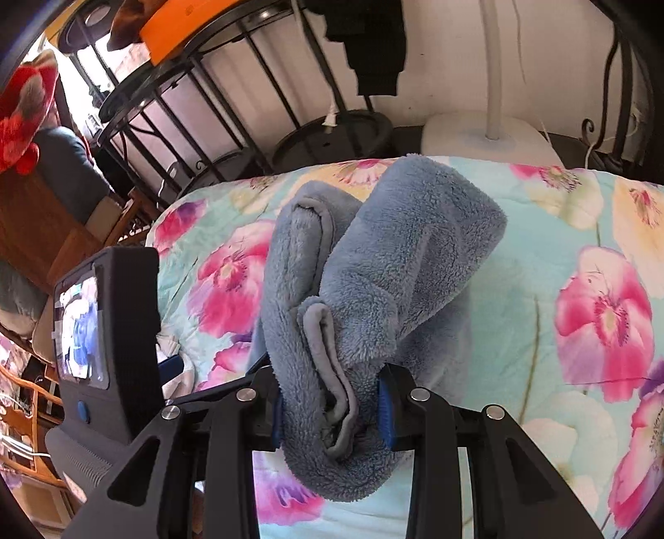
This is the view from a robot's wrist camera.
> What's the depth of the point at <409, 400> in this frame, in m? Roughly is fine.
0.07
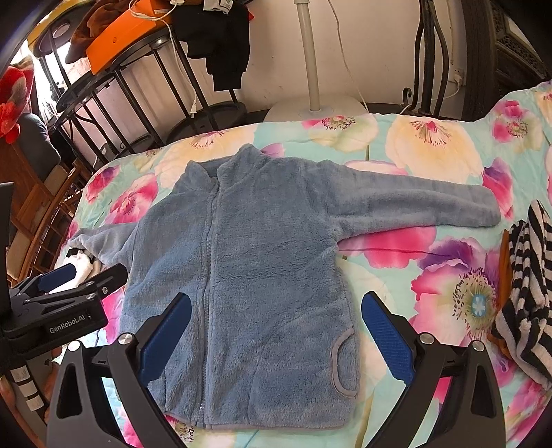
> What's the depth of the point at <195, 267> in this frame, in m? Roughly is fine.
0.29
